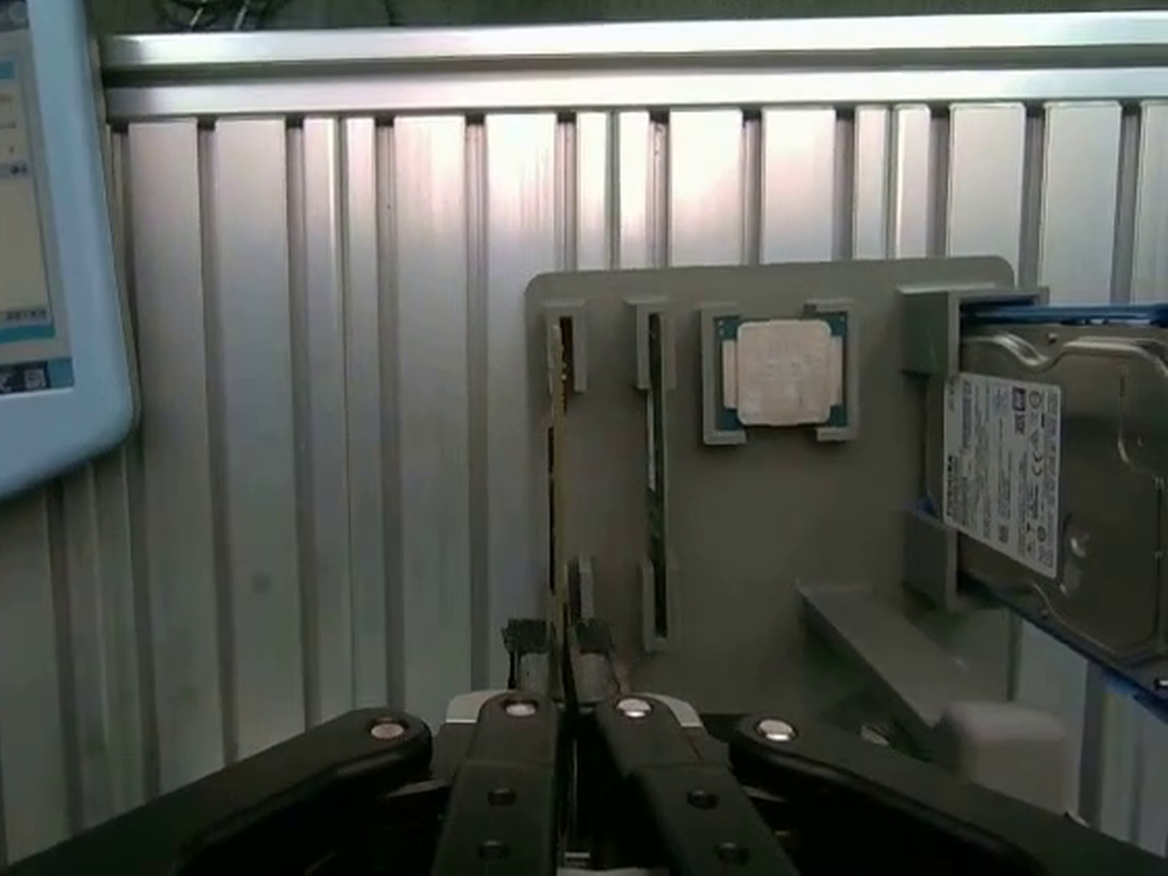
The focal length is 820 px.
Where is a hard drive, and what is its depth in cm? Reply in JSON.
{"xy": [1050, 466], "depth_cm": 25.2}
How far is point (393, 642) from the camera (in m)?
0.370
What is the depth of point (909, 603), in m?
0.349
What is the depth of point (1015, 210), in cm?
34.1
